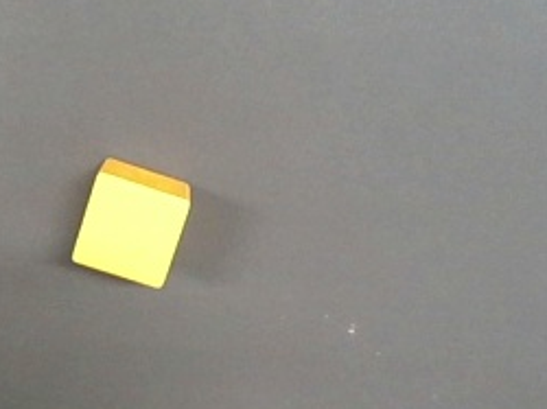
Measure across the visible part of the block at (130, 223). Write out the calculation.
True size ~ 5.2 cm
Edge pixels: (85, 208), (181, 240)
Apparent size = sqrt((181 - 85)**2 + (240 - 208)**2) = 101 px
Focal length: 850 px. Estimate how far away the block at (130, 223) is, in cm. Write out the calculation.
Depth = focal length * true size / apparent size = 850 * 5.2 / 101 = 43.8 cm
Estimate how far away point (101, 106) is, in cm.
47.3
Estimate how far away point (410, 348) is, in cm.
51.1
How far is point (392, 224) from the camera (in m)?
0.489
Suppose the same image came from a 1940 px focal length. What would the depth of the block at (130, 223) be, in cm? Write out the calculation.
Depth = focal length * true size / apparent size = 1940 * 5.2 / 101 = 99.9 cm
